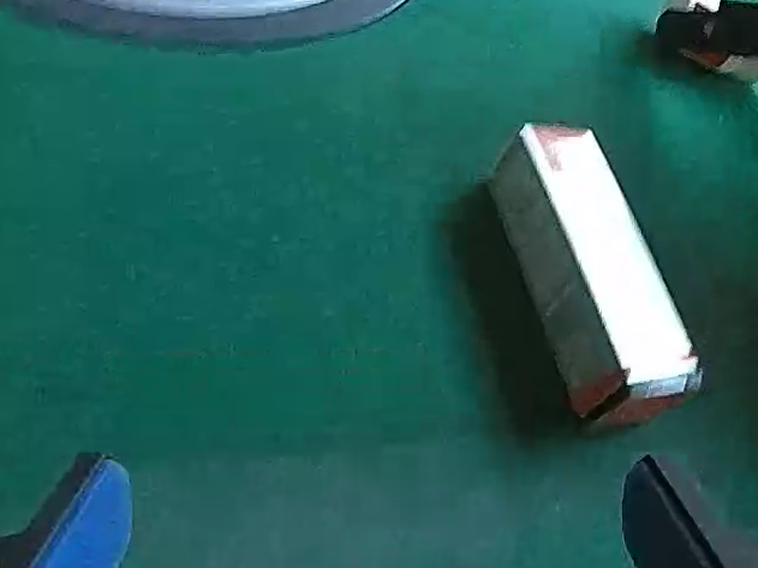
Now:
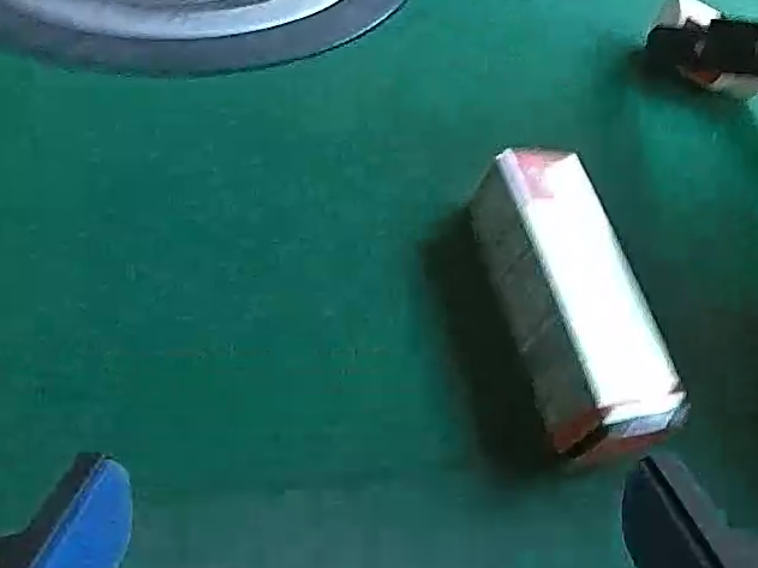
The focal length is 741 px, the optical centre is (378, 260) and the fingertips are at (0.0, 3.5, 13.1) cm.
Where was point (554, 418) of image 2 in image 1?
[576, 382]
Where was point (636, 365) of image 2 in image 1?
[653, 331]
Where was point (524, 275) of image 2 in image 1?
[545, 244]
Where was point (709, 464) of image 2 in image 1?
[720, 430]
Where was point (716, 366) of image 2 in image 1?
[727, 336]
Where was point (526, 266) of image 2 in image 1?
[547, 236]
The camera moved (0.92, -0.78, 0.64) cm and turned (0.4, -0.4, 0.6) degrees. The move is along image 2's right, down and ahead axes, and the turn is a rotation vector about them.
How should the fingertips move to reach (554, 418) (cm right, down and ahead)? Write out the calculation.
Match in image 1: (576, 382)
Lens distortion: small
Corrected for the turn = (576, 382) rotated by (-0.4, 0.4, -0.6) degrees = (583, 385)
Disparity in y = 385 - 418 = -33 px
Pixels from centre = 385 - 260 = 125 px
Depth = (focal length * move down - pixels from centre * move ahead) / disparity = (741 * (-0.78) - 125 * 0.64) / (-33) = (-577.98 - 80) / (-33) = -657.98 / (-33) = 19.9 cm
Right of the camera ~ 4.9 cm
Down from the camera ~ 4.4 cm
From the fingertips = (right, down, depth) - fingertips = (4.9, 4.4, 19.9) - (0.0, 3.5, 13.1) = (4.9, 0.9, 6.8) cm
Between the fingers? no
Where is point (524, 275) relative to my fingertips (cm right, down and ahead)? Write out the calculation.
Match in image 1: (545, 244)
Lens distortion: small
Corrected for the turn = (545, 244) rotated by (-0.4, 0.4, -0.6) degrees = (550, 247)
Disparity in y = 247 - 275 = -28 px
Pixels from centre = 247 - 260 = -13 px
Depth = (focal length * move down - pixels from centre * move ahead) / disparity = (741 * (-0.78) - (-13) * 0.64) / (-28) = (-577.98 - (-8.32)) / (-28) = -569.66 / (-28) = 20.3 cm
Right of the camera = (x - centre x) * depth / focal length = (524 - 378) * 20.3 / 741 = 4.0 cm
Down from the camera = (y - centre y) * depth / focal length = (275 - 260) * 20.3 / 741 = 0.4 cm
From the fingertips = (right, down, depth) - fingertips = (4.0, 0.4, 20.3) - (0.0, 3.5, 13.1) = (4.0, -3.1, 7.2) cm
Between the fingers? no
